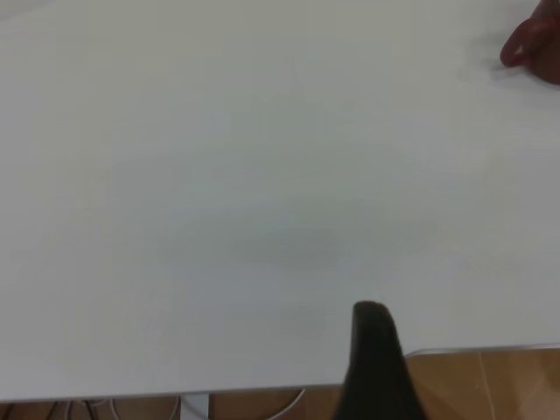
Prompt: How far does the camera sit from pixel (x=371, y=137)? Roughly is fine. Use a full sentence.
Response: The range from the camera to pixel (x=371, y=137) is 21 inches.

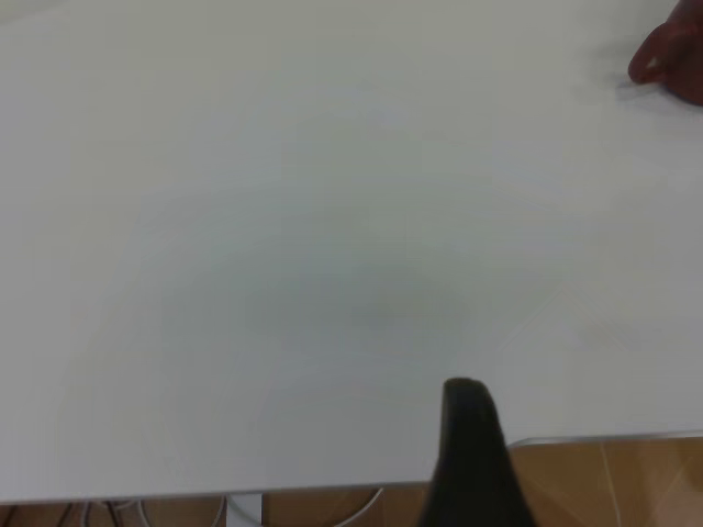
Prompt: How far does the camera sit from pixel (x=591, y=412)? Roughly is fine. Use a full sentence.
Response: The range from the camera to pixel (x=591, y=412) is 17 inches.

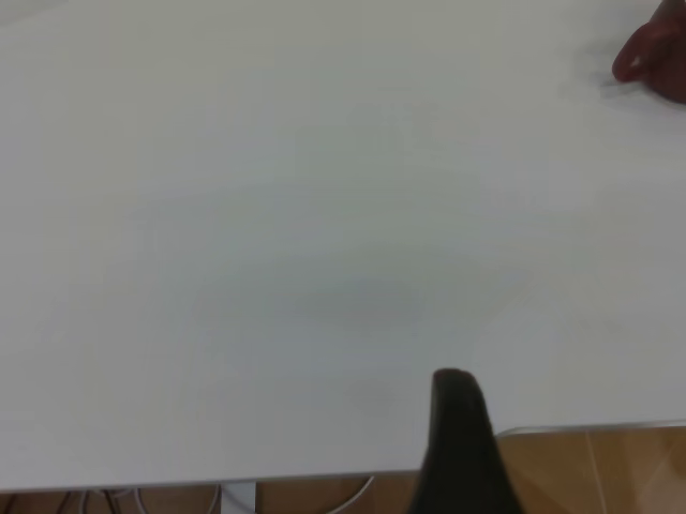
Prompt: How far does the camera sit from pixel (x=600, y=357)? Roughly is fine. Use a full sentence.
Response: The range from the camera to pixel (x=600, y=357) is 18 inches.

